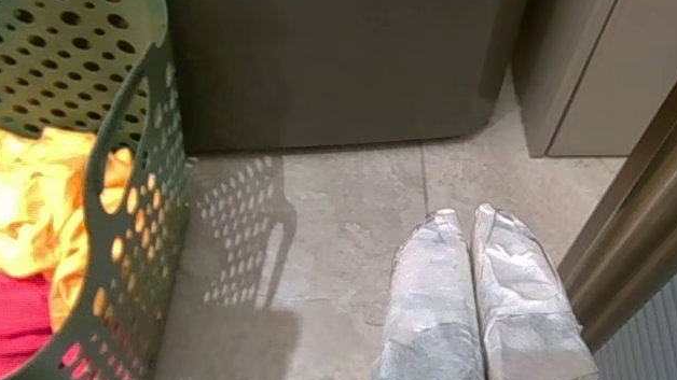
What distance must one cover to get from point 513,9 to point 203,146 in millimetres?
376

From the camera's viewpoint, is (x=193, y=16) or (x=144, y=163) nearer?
(x=144, y=163)

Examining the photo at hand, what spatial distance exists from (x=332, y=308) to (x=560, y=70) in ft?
1.16

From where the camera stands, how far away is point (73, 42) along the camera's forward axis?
65.9 cm

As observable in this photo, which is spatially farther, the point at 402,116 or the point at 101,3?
the point at 402,116

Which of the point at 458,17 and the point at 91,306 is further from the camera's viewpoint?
the point at 458,17

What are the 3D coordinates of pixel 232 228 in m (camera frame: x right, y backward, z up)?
(-0.119, -0.802, -0.044)

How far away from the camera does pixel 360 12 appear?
0.66 metres

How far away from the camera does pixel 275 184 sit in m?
0.83

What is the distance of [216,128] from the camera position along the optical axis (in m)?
0.80

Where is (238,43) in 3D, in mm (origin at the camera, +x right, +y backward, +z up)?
(-92, -682, 137)

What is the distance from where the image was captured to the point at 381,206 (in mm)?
817

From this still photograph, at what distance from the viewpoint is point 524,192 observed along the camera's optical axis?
0.83 m

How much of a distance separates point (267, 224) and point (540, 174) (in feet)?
1.09

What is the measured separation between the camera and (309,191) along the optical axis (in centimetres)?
82.7

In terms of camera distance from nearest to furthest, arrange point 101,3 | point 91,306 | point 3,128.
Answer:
point 91,306 < point 101,3 < point 3,128

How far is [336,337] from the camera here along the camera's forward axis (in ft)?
2.42

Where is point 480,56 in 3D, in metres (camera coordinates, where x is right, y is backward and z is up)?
(0.146, -0.720, 0.137)

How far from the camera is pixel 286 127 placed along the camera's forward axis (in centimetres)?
79.8

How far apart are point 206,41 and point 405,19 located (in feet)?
0.61

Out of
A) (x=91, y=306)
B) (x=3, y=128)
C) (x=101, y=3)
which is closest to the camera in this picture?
(x=91, y=306)

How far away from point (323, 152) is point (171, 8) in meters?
0.27

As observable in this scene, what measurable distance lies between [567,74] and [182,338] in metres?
0.49
